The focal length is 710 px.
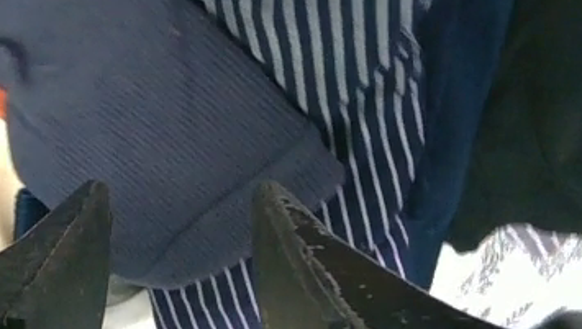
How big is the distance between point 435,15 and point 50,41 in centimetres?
12.3

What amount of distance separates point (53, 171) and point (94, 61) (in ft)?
0.131

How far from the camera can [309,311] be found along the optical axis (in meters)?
0.083

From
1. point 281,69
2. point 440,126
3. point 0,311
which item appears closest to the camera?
point 0,311

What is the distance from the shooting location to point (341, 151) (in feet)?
0.783

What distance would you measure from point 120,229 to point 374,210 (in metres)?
0.087

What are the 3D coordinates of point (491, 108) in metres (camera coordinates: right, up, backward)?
(0.074, 0.022, -0.282)

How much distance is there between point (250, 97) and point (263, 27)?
23 millimetres

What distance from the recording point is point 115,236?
23.7 cm

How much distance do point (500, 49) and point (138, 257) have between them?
0.144 m

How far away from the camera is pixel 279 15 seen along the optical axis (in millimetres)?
208

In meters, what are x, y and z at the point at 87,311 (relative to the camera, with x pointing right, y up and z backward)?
(-0.031, -0.022, -0.107)

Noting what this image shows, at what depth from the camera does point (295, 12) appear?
0.207m

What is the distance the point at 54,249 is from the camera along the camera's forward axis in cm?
9.8

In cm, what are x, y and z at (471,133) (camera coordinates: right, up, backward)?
(6.4, 1.2, -27.0)

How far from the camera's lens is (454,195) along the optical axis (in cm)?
28.1

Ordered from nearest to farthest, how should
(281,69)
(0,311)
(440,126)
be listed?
(0,311), (281,69), (440,126)

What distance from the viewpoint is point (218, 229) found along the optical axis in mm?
239

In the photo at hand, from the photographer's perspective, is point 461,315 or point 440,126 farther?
point 440,126

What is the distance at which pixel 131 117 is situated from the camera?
21.8 cm

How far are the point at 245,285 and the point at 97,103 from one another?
8.8 centimetres

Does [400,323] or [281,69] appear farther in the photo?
[281,69]

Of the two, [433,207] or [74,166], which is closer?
[74,166]
